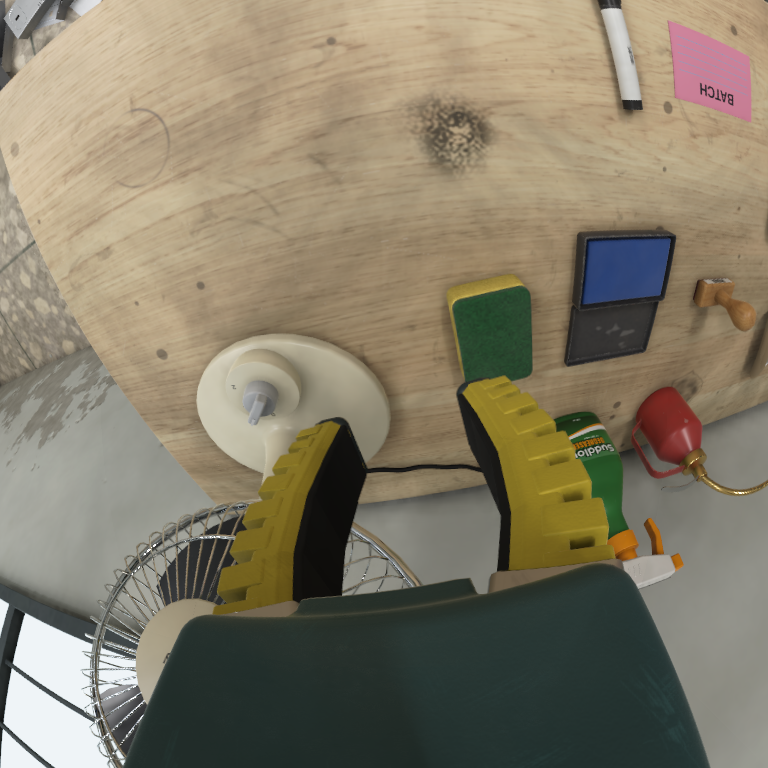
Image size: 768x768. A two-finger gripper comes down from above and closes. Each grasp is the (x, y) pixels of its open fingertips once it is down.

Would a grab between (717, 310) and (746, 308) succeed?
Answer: Yes

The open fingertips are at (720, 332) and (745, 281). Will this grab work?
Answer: Yes

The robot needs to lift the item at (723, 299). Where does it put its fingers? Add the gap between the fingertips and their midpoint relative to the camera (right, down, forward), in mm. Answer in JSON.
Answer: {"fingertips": [[728, 326], [741, 287]], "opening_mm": 50, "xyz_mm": [377, -82, 251]}

